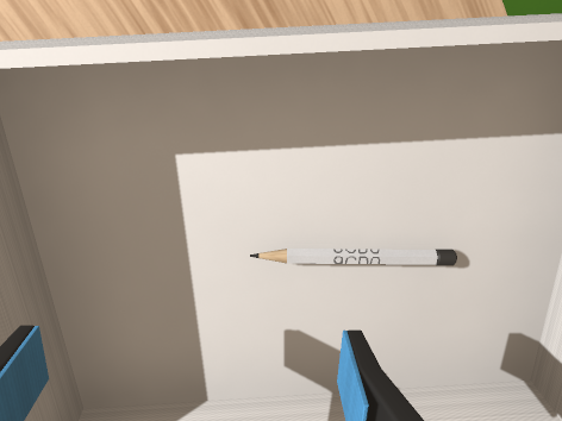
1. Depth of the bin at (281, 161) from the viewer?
Roughly 19 cm from the viewpoint.
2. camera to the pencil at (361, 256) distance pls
I'd say 20 cm.
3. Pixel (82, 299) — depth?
Close to 21 cm.
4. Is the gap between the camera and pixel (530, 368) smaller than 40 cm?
yep
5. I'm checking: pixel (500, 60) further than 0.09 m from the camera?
yep
